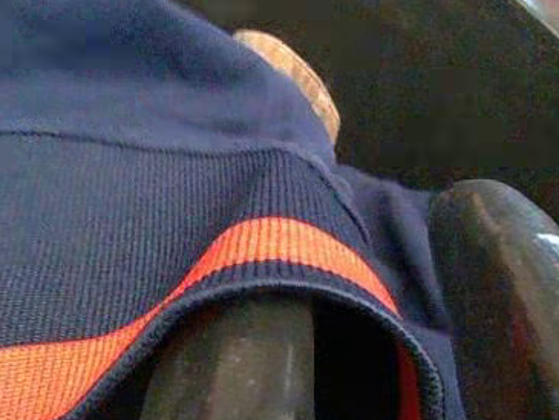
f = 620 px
The range from the camera to the banded hem at (x=100, y=334) is 8.3 cm.
Of the two, the spot at (x=196, y=124) and the spot at (x=52, y=262), the farther is the spot at (x=196, y=124).
The segment joining the banded hem at (x=100, y=334) and the navy garment at (x=22, y=224) has a length of 2.7 cm.
Along the camera's viewing axis, the navy garment at (x=22, y=224) is 9.9 cm out.
